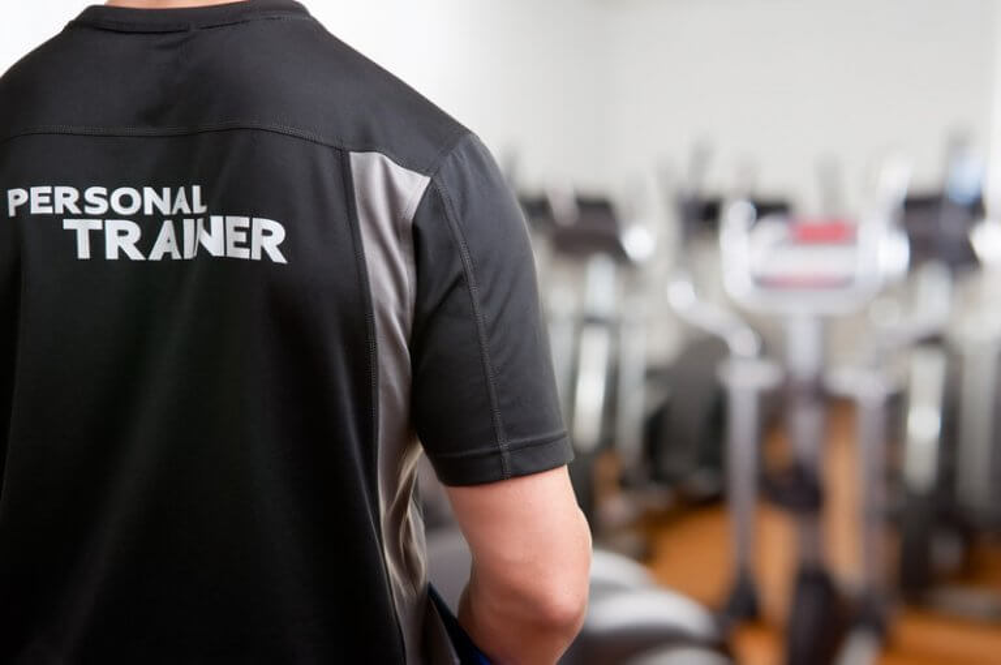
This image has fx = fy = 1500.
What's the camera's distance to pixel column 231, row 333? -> 1.138 meters.
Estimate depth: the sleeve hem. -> 1.163 meters.
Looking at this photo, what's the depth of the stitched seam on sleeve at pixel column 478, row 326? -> 1.143 meters.
